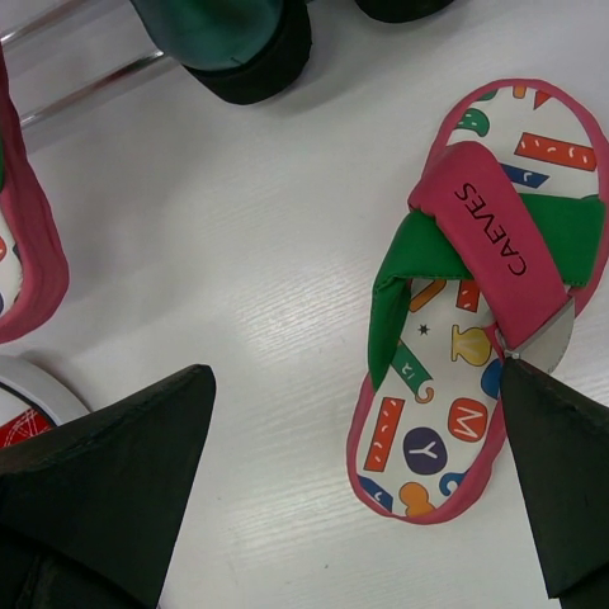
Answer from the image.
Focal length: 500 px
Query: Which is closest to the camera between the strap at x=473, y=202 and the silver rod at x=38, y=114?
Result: the strap
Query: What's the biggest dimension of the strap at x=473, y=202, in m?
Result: 0.089 m.
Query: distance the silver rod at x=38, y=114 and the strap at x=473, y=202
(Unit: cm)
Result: Roughly 32.7 cm.
